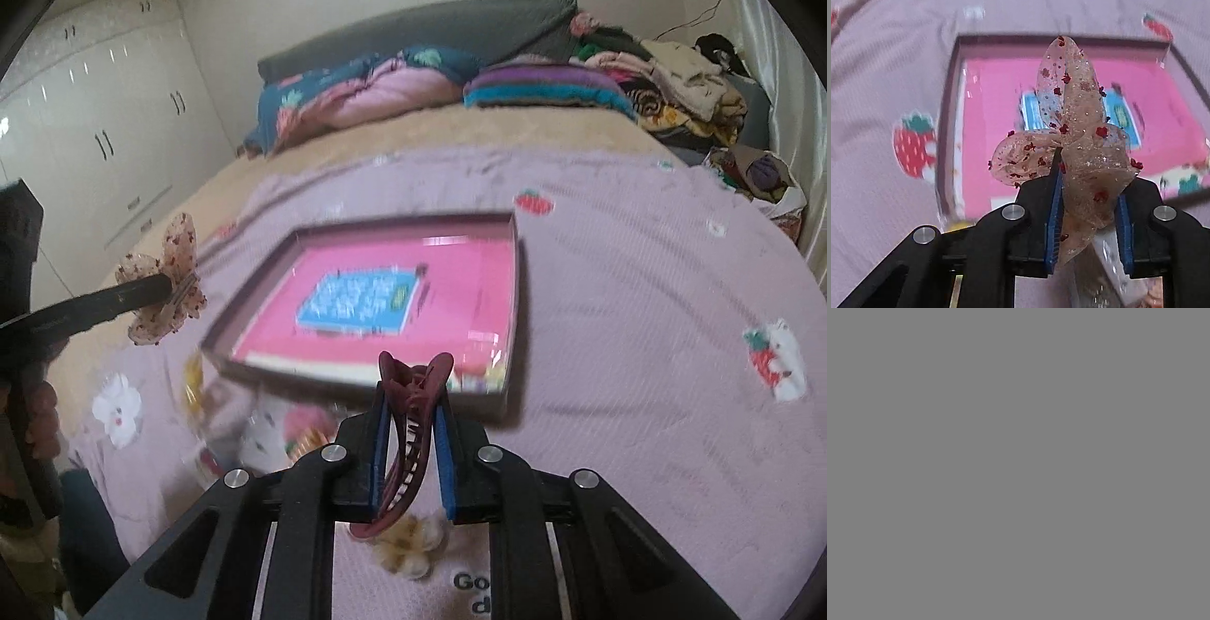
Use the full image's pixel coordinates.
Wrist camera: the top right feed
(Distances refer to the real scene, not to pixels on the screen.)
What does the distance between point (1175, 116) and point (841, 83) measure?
16.60 inches

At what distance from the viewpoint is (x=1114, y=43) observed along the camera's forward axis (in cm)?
35.8

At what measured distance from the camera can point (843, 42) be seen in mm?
344

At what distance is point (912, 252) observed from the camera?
72 mm

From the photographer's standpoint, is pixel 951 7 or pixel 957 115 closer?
pixel 957 115

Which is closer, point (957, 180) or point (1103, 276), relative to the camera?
point (1103, 276)

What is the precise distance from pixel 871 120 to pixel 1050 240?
27.8cm

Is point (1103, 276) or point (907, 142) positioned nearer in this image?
point (1103, 276)

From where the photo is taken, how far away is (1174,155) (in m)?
0.295

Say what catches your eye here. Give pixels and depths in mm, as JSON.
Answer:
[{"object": "shallow box", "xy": [949, 118], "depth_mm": 288}, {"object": "sheer bow hair clip", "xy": [1076, 160], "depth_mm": 102}]

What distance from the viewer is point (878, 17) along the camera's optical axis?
1.245ft

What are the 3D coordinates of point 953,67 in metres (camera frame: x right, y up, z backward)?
(-0.079, 0.094, -0.318)

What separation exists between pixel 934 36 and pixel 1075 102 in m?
0.312

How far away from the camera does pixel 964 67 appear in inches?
13.78

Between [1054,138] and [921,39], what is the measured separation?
0.309 meters

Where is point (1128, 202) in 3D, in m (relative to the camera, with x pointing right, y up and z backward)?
(0.033, -0.016, -0.086)

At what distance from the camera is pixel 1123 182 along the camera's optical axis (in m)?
0.095

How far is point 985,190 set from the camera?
0.884 feet
